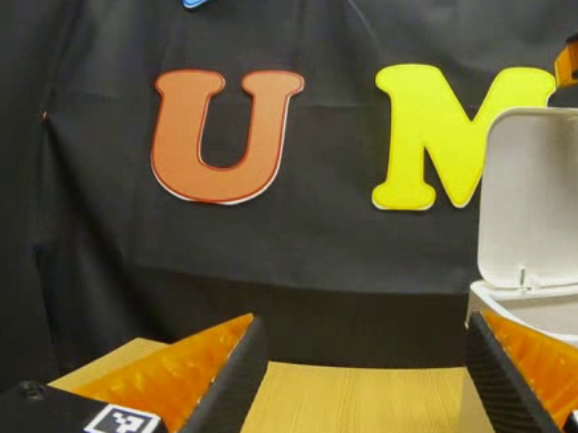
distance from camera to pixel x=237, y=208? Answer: 0.759 metres
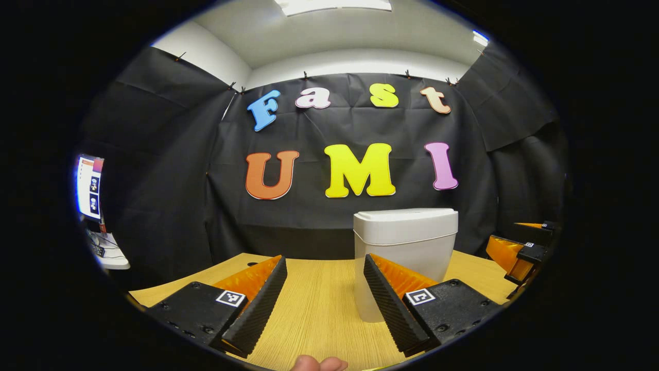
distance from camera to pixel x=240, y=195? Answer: 0.783 metres
